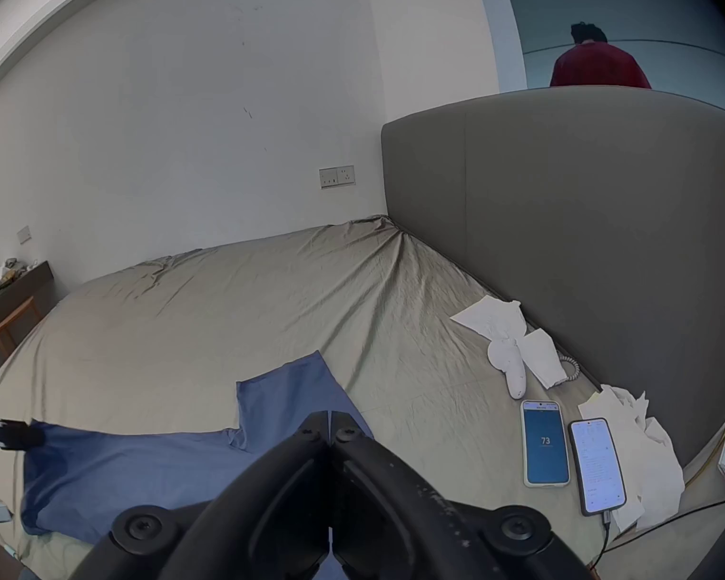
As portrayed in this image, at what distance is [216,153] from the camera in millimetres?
1079

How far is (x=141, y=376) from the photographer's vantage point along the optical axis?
1.500ft

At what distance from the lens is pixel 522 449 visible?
1.003 feet

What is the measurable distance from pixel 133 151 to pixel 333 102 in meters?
1.06

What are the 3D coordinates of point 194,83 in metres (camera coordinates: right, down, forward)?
(-0.779, -1.016, 0.881)

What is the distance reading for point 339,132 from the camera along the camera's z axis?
46.71 inches

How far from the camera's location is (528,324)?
0.54 m

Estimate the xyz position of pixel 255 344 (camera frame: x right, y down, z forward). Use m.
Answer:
(-0.236, 0.121, 0.560)

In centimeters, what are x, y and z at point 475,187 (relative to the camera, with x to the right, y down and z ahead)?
(29.3, -26.2, 62.8)

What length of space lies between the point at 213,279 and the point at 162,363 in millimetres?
458

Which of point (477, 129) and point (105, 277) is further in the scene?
point (105, 277)

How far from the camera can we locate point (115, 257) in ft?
3.66

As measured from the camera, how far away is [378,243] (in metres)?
1.08

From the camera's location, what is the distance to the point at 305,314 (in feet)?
2.16

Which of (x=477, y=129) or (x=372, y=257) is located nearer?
(x=477, y=129)

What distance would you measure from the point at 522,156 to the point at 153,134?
1521mm

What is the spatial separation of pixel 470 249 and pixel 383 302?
0.30 metres

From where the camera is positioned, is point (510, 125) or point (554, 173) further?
point (510, 125)

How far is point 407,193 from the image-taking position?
1074 mm

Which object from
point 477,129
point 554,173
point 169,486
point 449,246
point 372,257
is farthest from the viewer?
point 372,257

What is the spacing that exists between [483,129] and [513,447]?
0.64 metres

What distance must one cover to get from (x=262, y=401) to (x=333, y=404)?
12.5 centimetres

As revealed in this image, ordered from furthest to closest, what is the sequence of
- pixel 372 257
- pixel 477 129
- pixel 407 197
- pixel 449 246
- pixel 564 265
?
pixel 407 197, pixel 372 257, pixel 449 246, pixel 477 129, pixel 564 265
